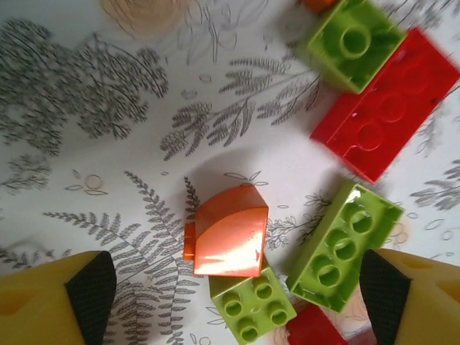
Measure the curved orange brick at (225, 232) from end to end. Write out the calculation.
Physical size ≈ 4.0 cm
Opposite edges: (224, 275), (228, 189)
Size in pixels = √((228 − 224)² + (275 − 189)²) = 86 px
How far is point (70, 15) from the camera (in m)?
0.139
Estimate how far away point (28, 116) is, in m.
0.144
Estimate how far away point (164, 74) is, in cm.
14.8
